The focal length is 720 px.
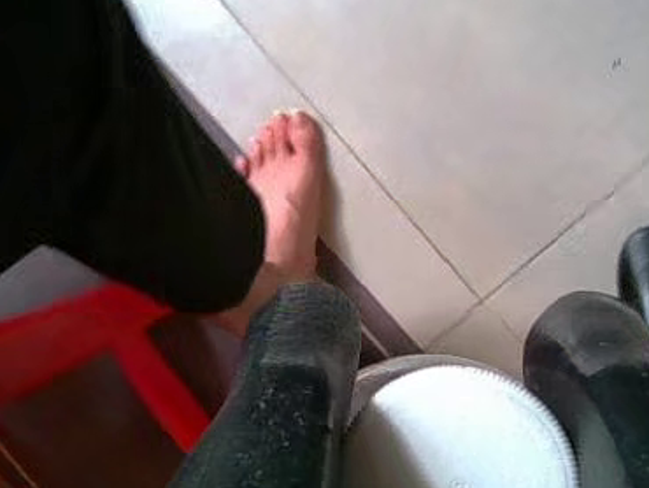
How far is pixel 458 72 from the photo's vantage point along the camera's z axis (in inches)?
24.96

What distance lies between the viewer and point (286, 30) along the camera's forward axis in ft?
2.308

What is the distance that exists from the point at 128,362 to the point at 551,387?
0.660 metres

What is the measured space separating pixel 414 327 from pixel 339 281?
85mm

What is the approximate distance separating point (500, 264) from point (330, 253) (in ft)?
0.537

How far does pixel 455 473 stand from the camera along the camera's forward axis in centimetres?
7.4

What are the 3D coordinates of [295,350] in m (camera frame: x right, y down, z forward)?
(-0.003, 0.012, 0.079)

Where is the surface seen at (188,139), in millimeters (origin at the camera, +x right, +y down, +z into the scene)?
(-63, -49, 348)

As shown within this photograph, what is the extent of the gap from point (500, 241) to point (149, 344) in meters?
0.349

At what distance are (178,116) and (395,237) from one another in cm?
36.3

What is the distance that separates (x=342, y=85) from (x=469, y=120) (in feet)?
0.415

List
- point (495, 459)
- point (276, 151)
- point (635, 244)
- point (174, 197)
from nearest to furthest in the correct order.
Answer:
1. point (495, 459)
2. point (174, 197)
3. point (635, 244)
4. point (276, 151)

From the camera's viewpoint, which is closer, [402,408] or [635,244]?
[402,408]

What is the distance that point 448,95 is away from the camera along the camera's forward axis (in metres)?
0.639

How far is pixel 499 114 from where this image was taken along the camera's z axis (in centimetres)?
62.3

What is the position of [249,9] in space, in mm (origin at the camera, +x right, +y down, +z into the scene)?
(-70, -227, 713)

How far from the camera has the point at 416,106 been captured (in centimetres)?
65.1

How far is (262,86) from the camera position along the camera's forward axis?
27.92 inches

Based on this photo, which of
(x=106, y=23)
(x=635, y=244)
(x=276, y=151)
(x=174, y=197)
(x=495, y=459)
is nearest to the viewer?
(x=495, y=459)

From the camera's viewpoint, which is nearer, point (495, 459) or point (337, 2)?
point (495, 459)

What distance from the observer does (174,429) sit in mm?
699

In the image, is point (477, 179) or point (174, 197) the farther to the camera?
point (477, 179)

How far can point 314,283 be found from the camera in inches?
3.85
